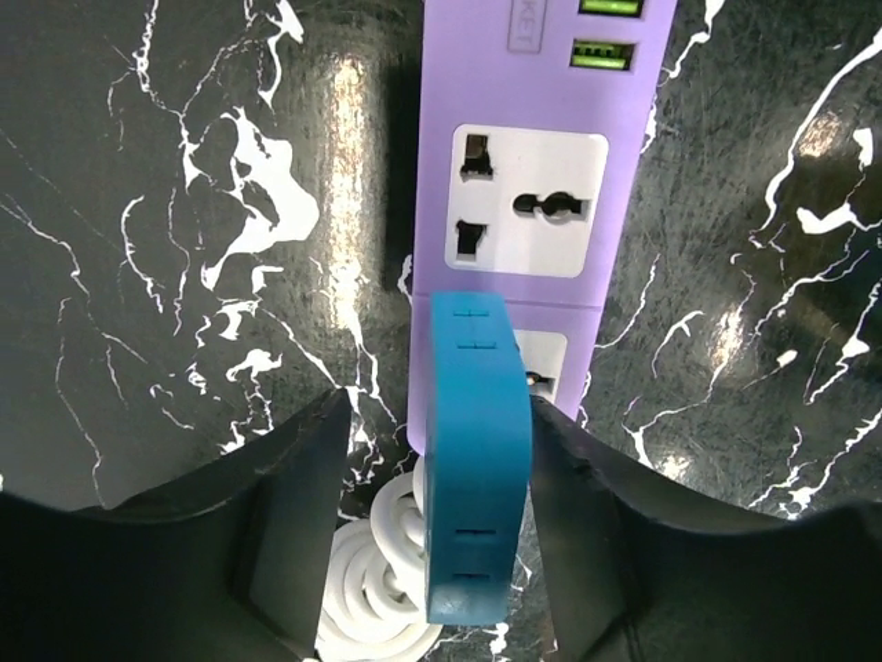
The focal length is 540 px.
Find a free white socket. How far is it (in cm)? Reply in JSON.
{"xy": [540, 164], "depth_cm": 11.6}
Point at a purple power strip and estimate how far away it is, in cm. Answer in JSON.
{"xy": [498, 69], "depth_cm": 10.7}
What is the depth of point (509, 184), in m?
0.12
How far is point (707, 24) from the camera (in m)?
0.13
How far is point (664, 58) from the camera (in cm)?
13.4
